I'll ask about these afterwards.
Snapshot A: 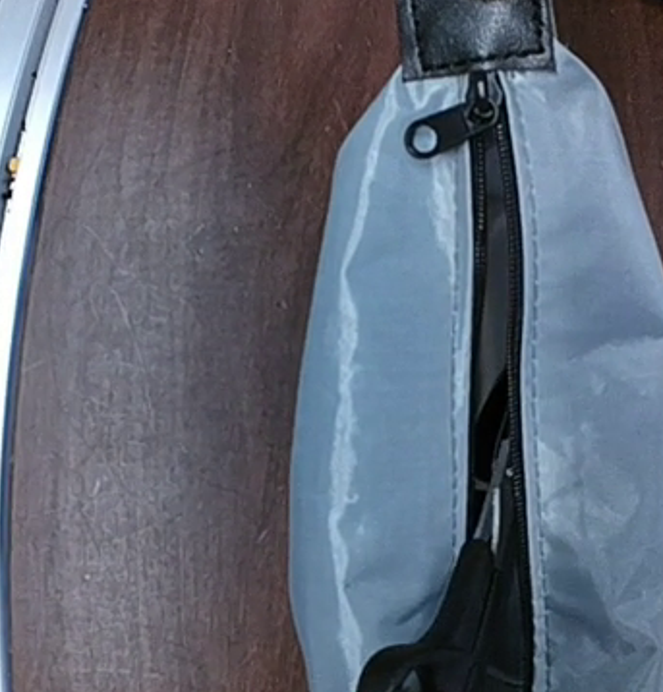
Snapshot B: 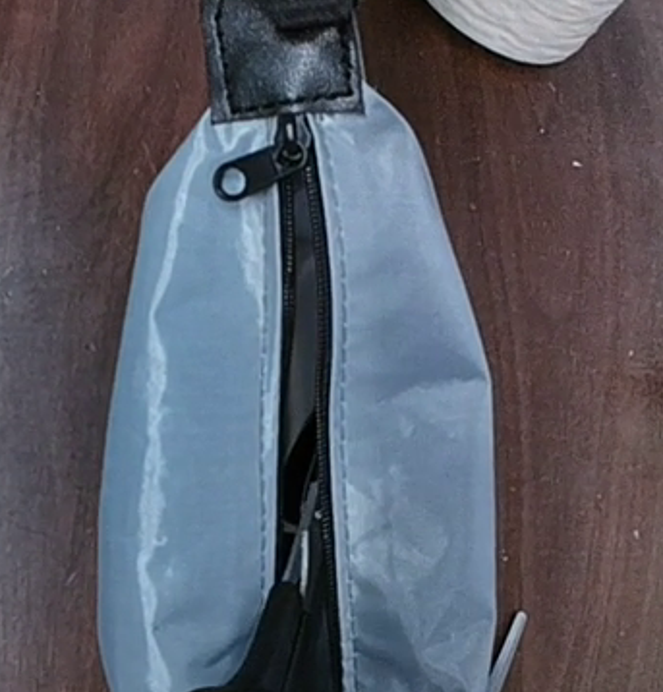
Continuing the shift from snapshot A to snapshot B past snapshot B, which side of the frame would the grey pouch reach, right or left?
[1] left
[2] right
[1]
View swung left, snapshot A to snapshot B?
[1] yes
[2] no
[2]
